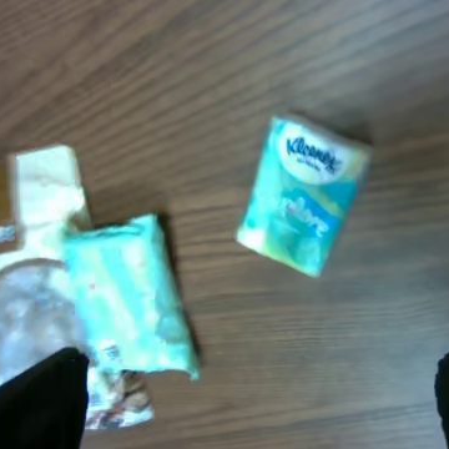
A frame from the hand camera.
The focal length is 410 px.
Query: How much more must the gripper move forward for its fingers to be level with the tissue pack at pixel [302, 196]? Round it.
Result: Looks like 5 inches.
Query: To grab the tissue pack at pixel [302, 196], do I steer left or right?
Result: Right.
